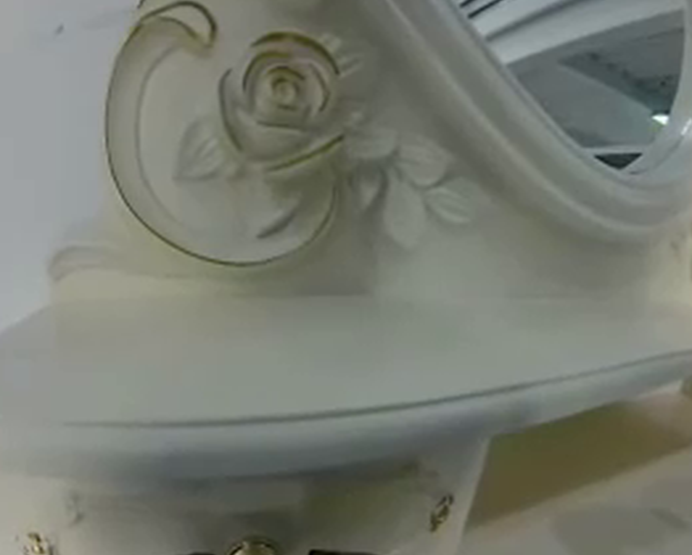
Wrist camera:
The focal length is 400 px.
### depth from camera for the surface at (629, 228)
roughly 28.3 centimetres

### Which has the lower depth value, the surface at (326, 408) or the surface at (587, 239)?
the surface at (326, 408)

### How far away from the viewer does the surface at (104, 146) sit?
roughly 16.0 centimetres

### Quick check: how far is the surface at (434, 442) from the surface at (33, 210)?
roughly 22.9 centimetres

### Taking the surface at (434, 442) as the reference, how far behind it is the surface at (33, 210) in depth?
roughly 9.5 centimetres

### Estimate the real-world distance between the surface at (587, 239) and the surface at (326, 408).
roughly 26.6 centimetres

